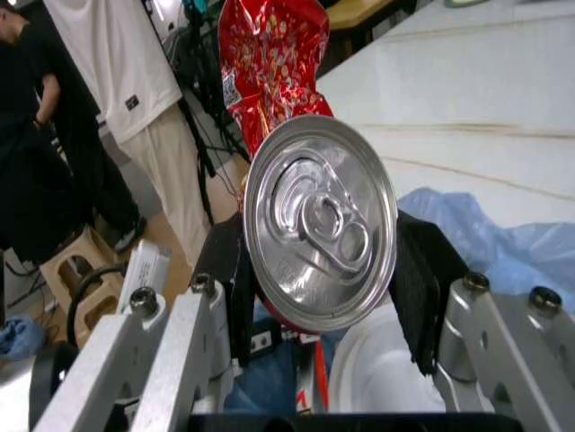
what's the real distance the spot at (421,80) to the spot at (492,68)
about 114 millimeters
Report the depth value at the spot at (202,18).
about 1910 millimeters
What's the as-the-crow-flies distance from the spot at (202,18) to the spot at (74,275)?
about 1452 millimeters
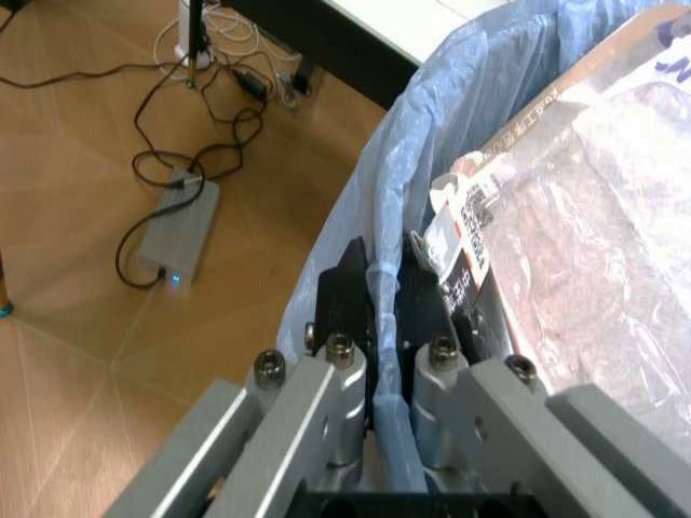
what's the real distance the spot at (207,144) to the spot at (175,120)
about 118 millimeters
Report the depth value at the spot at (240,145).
about 1208 millimeters
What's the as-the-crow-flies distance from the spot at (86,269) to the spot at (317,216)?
about 658 millimeters
